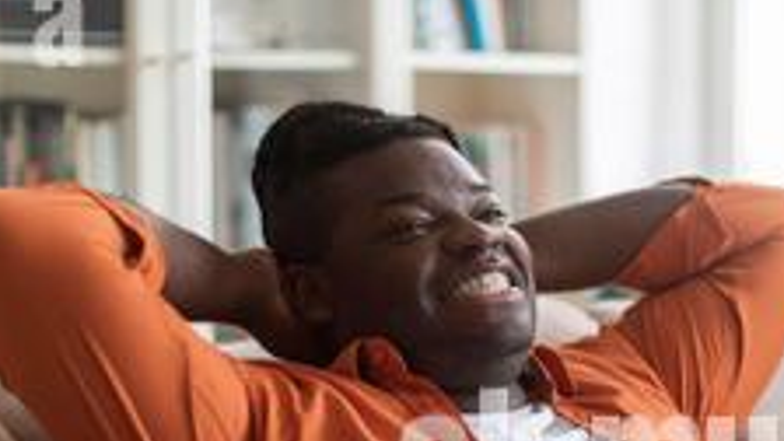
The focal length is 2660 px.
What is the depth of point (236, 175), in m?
4.238
